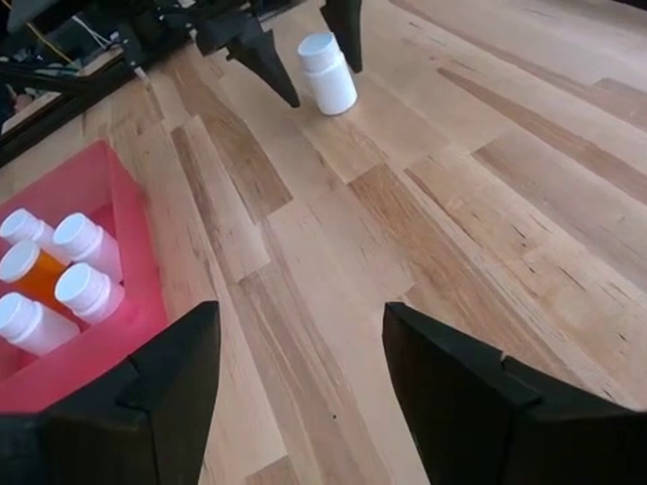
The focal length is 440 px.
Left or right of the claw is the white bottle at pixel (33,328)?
left
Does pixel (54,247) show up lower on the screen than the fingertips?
no
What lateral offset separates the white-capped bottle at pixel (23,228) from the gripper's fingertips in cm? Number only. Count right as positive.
-24.7
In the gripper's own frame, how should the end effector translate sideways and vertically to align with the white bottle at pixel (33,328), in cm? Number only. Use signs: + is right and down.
-20.6, 14.1
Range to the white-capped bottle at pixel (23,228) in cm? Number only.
42.7
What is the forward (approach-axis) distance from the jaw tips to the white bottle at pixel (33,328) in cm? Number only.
22.3
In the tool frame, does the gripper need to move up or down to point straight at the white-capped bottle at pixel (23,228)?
down
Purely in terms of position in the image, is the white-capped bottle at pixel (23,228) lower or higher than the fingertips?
higher
